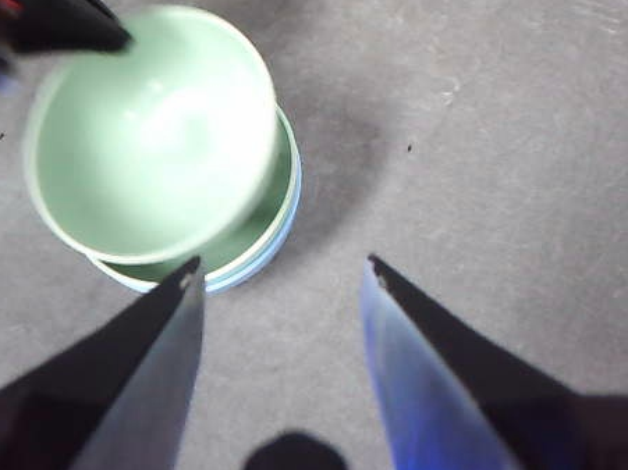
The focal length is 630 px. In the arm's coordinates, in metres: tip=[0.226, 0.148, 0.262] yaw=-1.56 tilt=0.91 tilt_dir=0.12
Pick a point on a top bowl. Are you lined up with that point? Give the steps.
Top bowl: at (149, 145)
Where the gripper would land, going straight down: (337, 425)
Gap right in the image ≈ -0.098 m
Gap up in the image ≈ 0.135 m
Image right, in the arm's axes = (cos(yaw), sin(yaw)) = (cos(-1.56), sin(-1.56)) = (0.011, -1.000)
Image up, in the arm's axes = (-sin(yaw), cos(yaw)) = (1.000, 0.011)
Move = gap right × image right + gap up × image up = -0.098 × (0.011, -1.000) + 0.135 × (1.000, 0.011) = (0.134, 0.099) m
Target = tip + move = (0.226, 0.148) + (0.134, 0.099) = (0.360, 0.247) m
Length of the move = √(0.134² + 0.099²) = 0.167 m
Lined up (within 0.02 m)? 0.167 ≥ 0.02, so no
